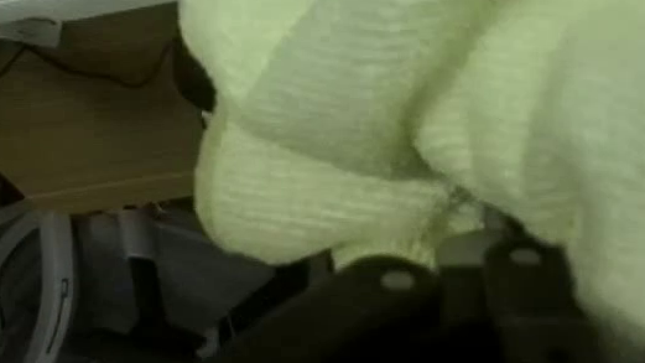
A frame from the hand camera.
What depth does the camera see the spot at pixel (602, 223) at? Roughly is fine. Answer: 11 cm.
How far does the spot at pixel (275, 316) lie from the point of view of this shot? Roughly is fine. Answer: 11 cm.
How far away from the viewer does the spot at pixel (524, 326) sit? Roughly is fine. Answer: 10 cm.
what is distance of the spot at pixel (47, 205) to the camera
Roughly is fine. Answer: 125 cm.
